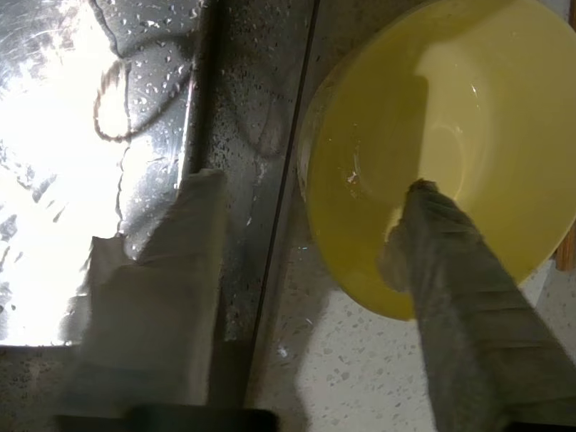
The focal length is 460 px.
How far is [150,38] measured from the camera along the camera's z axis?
1.189 feet

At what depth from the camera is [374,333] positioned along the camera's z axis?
243mm

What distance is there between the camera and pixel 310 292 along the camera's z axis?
22.5 centimetres

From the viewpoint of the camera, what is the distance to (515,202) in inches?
8.23

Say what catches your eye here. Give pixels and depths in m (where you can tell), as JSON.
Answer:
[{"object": "bench", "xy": [355, 381], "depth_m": 0.248}, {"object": "bowl", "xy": [497, 104]}]

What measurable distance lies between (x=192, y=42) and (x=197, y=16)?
0.067 ft

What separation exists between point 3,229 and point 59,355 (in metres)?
0.121

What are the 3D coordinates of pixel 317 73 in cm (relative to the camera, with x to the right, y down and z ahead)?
(1.2, -6.0, 19.3)

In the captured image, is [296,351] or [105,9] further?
[105,9]

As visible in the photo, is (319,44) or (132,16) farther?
(132,16)

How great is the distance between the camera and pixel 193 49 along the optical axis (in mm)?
374

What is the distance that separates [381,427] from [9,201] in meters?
0.327

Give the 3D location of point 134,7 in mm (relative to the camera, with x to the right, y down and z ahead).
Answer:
(-120, -162, 353)

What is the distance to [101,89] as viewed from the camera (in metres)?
0.361

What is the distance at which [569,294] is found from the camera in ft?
0.843

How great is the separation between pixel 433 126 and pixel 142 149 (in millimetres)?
257

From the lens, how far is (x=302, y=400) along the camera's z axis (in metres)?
0.239
